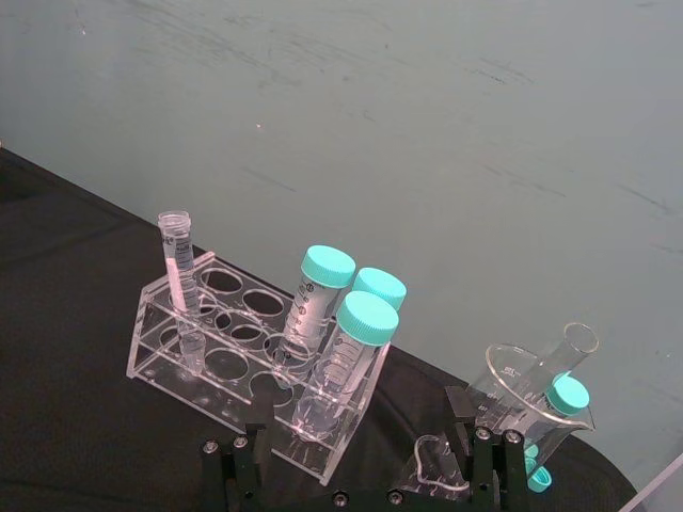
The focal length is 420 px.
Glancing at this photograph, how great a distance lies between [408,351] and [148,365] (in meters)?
0.632

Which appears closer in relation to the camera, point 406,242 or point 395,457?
point 395,457

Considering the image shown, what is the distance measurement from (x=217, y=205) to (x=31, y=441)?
654 mm

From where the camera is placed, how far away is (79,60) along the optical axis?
2.670 ft

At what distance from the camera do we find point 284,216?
0.816 metres

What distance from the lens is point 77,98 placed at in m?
0.846

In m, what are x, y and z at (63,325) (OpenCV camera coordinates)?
(-0.206, 0.051, 0.311)

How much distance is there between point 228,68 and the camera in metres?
0.742

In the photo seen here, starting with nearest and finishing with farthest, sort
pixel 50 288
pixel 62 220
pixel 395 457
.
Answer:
pixel 395 457, pixel 50 288, pixel 62 220

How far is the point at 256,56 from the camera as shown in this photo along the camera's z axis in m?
0.721

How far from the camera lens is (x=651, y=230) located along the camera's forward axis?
637mm

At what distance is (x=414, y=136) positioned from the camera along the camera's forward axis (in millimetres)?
693

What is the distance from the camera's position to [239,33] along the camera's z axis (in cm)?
71.6

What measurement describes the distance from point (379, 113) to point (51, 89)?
683 millimetres

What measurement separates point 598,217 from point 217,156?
0.673 m

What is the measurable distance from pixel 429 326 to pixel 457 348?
0.223 feet

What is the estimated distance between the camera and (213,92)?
0.766 m

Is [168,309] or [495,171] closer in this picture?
[168,309]

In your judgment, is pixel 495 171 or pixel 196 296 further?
pixel 495 171

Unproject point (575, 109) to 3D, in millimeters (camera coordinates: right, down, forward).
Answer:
(346, -217, 611)

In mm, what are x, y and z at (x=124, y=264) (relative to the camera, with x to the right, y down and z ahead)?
(-205, 7, 398)

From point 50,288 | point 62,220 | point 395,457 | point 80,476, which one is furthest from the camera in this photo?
point 62,220

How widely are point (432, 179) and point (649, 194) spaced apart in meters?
0.320
